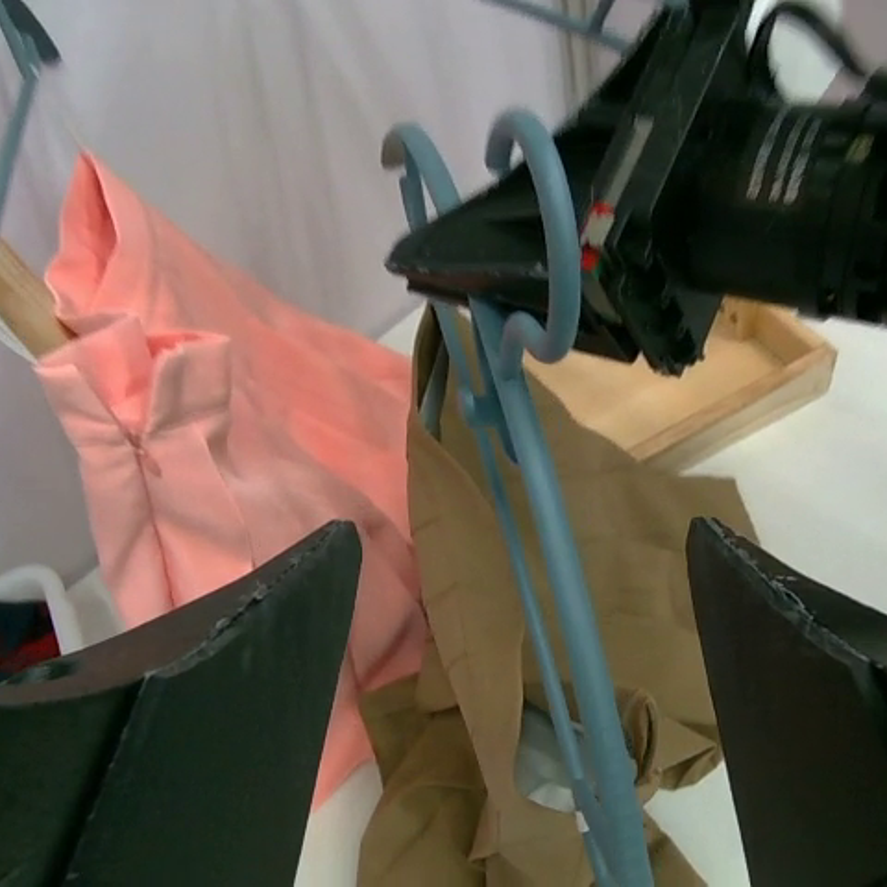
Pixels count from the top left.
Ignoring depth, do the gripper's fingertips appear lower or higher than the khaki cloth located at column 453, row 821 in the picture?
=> Higher.
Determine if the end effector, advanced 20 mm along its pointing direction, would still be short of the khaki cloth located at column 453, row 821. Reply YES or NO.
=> YES.
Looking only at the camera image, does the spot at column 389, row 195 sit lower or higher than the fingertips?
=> Higher.
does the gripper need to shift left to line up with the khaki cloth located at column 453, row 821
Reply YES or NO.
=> YES.
